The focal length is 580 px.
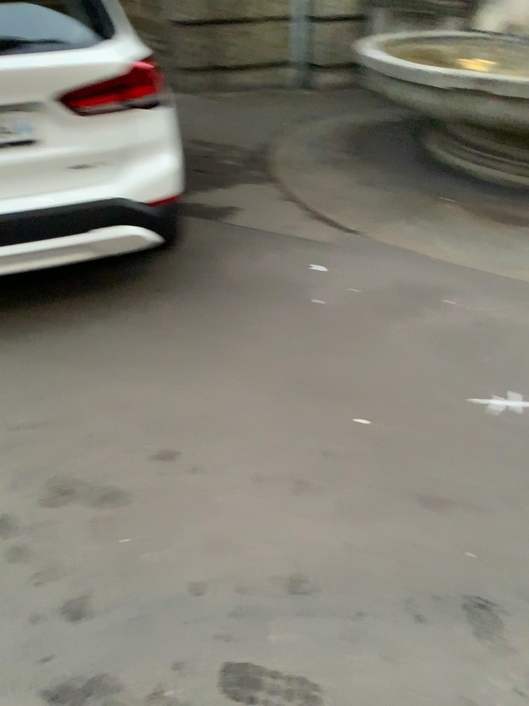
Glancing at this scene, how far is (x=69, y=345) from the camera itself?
2.50 metres

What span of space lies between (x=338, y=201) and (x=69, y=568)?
304 centimetres

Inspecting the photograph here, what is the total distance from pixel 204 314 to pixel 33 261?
2.53 ft

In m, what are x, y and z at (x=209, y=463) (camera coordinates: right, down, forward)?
(-0.17, 0.38, 1.88)

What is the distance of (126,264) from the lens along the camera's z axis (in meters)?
3.20

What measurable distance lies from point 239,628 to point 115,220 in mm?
1794

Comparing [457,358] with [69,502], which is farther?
[457,358]

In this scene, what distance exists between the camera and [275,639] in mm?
1384

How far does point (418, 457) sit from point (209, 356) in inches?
37.5

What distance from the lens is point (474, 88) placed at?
133 inches

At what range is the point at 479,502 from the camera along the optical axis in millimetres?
1736

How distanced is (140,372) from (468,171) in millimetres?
3040

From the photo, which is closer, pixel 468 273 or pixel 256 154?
pixel 468 273

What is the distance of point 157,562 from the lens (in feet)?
5.13

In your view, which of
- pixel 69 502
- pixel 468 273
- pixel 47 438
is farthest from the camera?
pixel 468 273

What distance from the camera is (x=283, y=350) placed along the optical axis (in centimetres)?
244

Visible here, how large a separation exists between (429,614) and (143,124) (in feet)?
7.14

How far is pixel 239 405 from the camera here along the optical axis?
7.00 ft

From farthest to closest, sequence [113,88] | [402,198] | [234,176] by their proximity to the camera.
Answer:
[234,176]
[402,198]
[113,88]

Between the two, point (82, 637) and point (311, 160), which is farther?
point (311, 160)

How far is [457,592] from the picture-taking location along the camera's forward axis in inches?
58.3

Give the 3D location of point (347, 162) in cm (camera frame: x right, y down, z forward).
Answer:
(67, -146, 466)

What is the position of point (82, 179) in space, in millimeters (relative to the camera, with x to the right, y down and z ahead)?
(-766, -703, 2465)
